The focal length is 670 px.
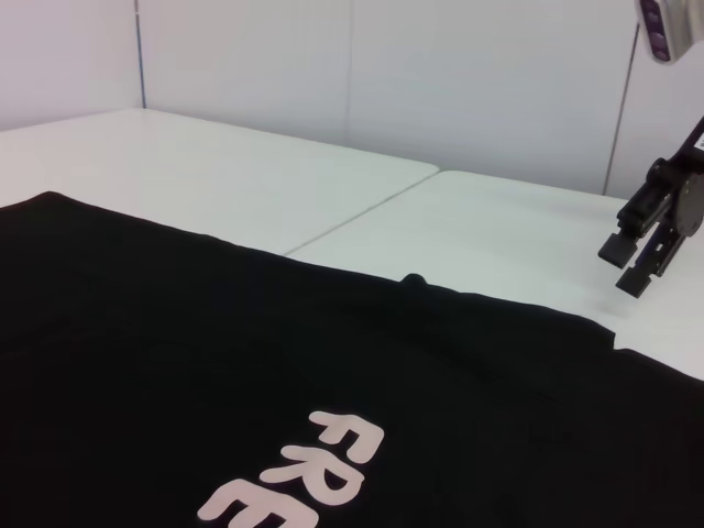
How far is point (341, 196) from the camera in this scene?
31.38 inches

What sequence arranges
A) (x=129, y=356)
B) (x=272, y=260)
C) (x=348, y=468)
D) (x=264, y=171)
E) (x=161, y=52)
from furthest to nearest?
(x=161, y=52), (x=264, y=171), (x=272, y=260), (x=129, y=356), (x=348, y=468)

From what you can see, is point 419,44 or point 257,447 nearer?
point 257,447

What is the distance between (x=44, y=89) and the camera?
102.2 cm

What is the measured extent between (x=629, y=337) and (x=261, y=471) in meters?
0.31

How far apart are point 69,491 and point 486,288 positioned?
0.37 meters

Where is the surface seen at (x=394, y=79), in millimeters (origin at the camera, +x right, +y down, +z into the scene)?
(71, -270, 961)

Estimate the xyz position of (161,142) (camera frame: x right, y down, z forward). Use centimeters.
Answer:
(-26.5, -18.2, 97.2)

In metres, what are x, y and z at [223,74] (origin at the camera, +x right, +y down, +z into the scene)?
(-0.194, -0.313, 1.083)

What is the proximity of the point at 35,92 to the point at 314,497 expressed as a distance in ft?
2.93

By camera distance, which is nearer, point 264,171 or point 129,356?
point 129,356

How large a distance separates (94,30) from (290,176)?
46.0cm

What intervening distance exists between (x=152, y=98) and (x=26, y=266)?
0.67 metres

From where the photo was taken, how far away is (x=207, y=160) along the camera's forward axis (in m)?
0.90

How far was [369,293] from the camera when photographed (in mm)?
543

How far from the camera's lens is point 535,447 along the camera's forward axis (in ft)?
1.25

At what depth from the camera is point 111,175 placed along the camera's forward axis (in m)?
0.82

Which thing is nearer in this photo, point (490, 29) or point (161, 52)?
point (490, 29)

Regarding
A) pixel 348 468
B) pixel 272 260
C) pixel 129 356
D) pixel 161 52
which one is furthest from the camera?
pixel 161 52

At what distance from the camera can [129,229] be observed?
64.8cm

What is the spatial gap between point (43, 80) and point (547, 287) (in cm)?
81.8

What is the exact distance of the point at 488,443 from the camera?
1.253 feet

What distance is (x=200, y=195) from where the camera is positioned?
0.77 m
